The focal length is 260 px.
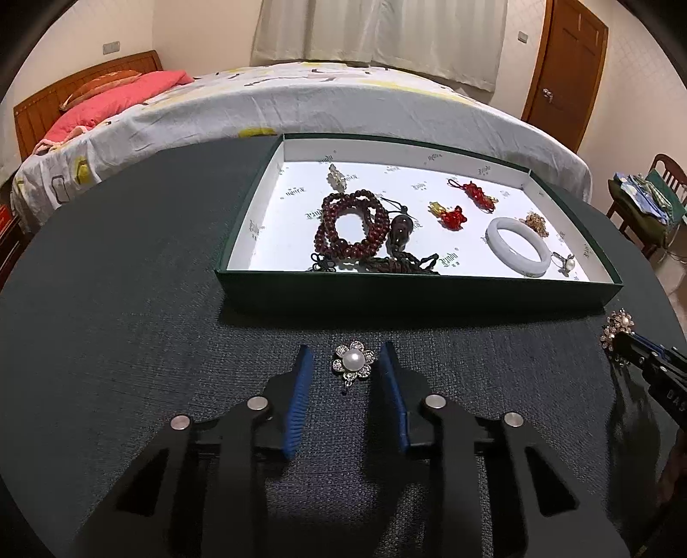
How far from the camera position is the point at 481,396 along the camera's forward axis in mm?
119

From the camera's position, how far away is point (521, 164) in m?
0.438

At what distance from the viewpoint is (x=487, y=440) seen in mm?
60

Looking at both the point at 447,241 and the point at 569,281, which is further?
the point at 447,241

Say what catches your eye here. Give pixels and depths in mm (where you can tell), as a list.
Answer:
- dark tabletop (129, 326): 126 mm
- dark red bead bracelet (350, 225)
- pale jade bangle (518, 247)
- green tray (412, 296): 131 mm
- bed (301, 99): 386 mm
- pearl flower brooch (353, 361): 124 mm

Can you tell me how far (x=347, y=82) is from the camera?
1.326 feet

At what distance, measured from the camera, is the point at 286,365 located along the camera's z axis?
12.5cm

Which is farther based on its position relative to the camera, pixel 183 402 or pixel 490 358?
pixel 490 358

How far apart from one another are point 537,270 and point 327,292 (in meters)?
0.178

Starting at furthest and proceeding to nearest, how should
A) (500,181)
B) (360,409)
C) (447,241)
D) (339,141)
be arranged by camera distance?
(500,181), (339,141), (447,241), (360,409)

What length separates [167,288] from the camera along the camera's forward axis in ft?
0.490

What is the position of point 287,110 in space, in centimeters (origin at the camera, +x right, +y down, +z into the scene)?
(-10.8, -32.4, 39.5)

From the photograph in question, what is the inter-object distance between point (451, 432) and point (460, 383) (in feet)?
0.235

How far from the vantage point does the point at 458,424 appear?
64 mm

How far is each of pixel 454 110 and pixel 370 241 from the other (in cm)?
42.1

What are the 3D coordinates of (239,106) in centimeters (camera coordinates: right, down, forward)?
(-20.4, -34.4, 38.4)

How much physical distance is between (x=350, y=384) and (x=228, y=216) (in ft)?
0.561

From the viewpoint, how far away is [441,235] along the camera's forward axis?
0.200 meters
